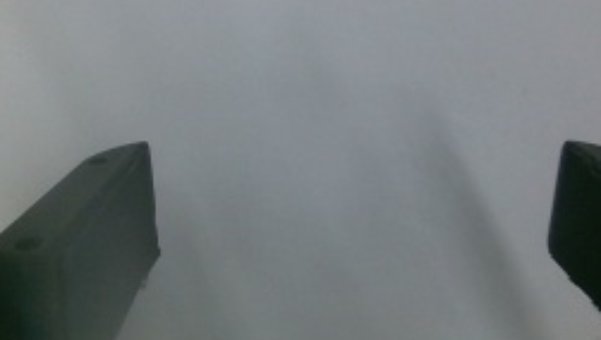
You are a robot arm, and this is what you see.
How much distance lies between the spot at [341, 175] and the spot at [185, 13], point to point, in millimetres?
Answer:
65
How much distance lies between the spot at [92, 111] and the spot at [444, 290], point to point, in millimetres?
Answer:
115
How much distance lies between the spot at [137, 5] and the spot at [434, 132], point to point, in millimetres?
Answer:
93
